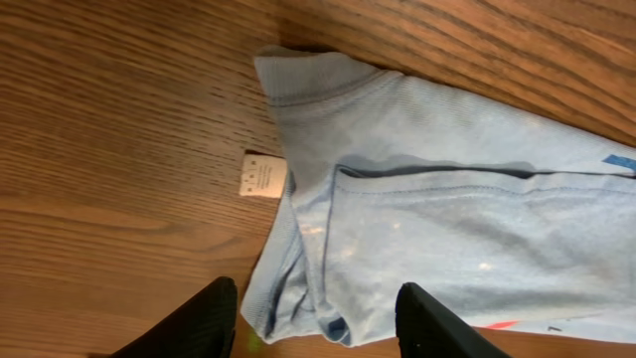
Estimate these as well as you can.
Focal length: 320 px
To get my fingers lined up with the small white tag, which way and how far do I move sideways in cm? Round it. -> left by 3
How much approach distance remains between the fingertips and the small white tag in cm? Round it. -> 8
